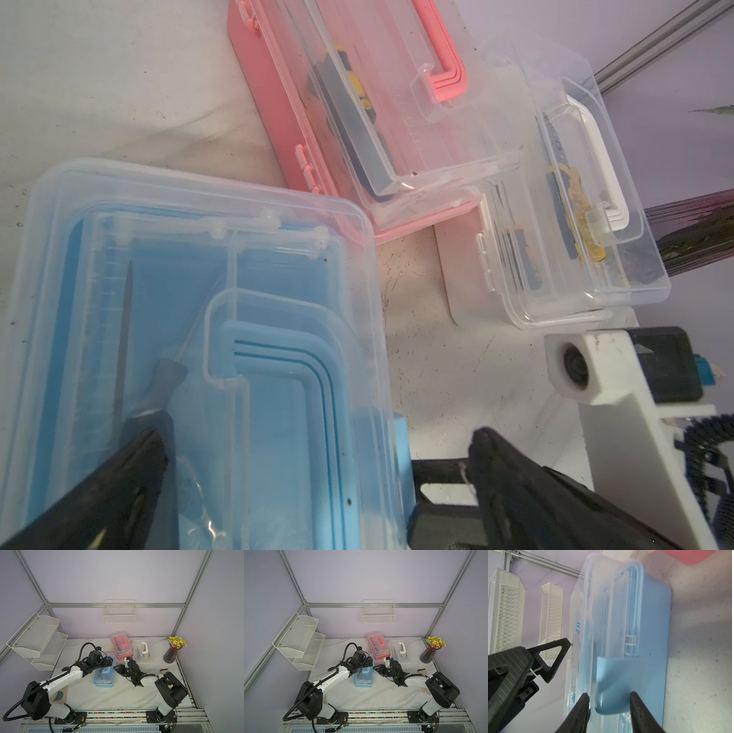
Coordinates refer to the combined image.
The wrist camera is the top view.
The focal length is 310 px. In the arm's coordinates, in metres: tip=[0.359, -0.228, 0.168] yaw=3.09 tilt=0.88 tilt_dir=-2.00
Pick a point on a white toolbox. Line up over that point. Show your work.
White toolbox: at (579, 238)
Where the gripper would land: (238, 410)
Error right in the image ~ 0.279 m
Error up in the image ~ 0.134 m
Image right, in the arm's axes = (cos(yaw), sin(yaw)) = (cos(3.09), sin(3.09)) = (-0.999, 0.052)
Image up, in the arm's axes = (-sin(yaw), cos(yaw)) = (-0.052, -0.999)
Move = error right * image right + error up * image up = 0.279 * (-0.999, 0.052) + 0.134 * (-0.052, -0.999) = (-0.286, -0.119) m
Target = tip + move = (0.359, -0.228) + (-0.286, -0.119) = (0.073, -0.347) m
Length of the move = sqrt((-0.286)**2 + (-0.119)**2) = 0.310 m
Lined up before moving (within 0.02 m)? 0.310 >= 0.02, so no
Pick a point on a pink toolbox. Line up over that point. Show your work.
Pink toolbox: at (265, 95)
Where the gripper would land: (238, 410)
Error right in the image ~ -0.004 m
Error up in the image ~ 0.243 m
Image right, in the arm's axes = (cos(yaw), sin(yaw)) = (cos(3.09), sin(3.09)) = (-0.999, 0.052)
Image up, in the arm's axes = (-sin(yaw), cos(yaw)) = (-0.052, -0.999)
Move = error right * image right + error up * image up = -0.004 * (-0.999, 0.052) + 0.243 * (-0.052, -0.999) = (-0.009, -0.243) m
Target = tip + move = (0.359, -0.228) + (-0.009, -0.243) = (0.350, -0.471) m
Length of the move = sqrt((-0.009)**2 + (-0.243)**2) = 0.243 m
Lined up before moving (within 0.02 m)? 0.243 >= 0.02, so no
